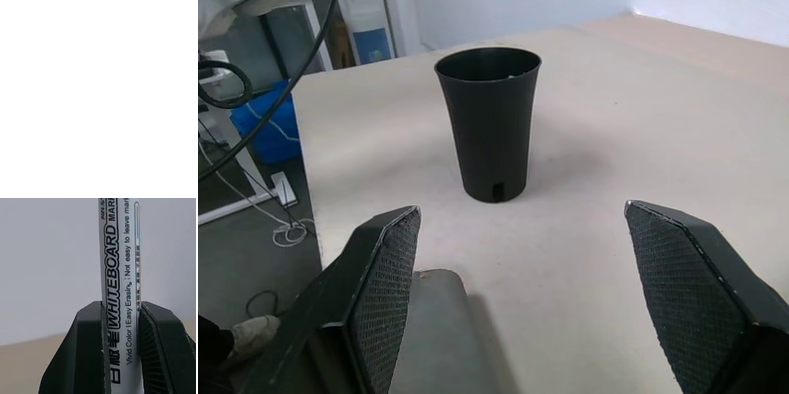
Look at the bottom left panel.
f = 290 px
The estimated distance from the blue-capped white marker located at [120, 286] to the spot at pixel [133, 281] is 0.4 centimetres.
The estimated distance from the spot at pixel [105, 201] to the spot at pixel [177, 367] is 5.0 centimetres.
The estimated distance from the spot at pixel [128, 364] to the spot at pixel [174, 372] is 3.0 centimetres.
The estimated distance from the spot at pixel [125, 287] to the spot at pixel [58, 372] is 3.4 centimetres.
Given the spot at pixel [128, 364] and the spot at pixel [174, 372], the farther one from the lens is the spot at pixel [128, 364].
From the lens, the blue-capped white marker located at [120, 286] is about 8.7 centimetres away.
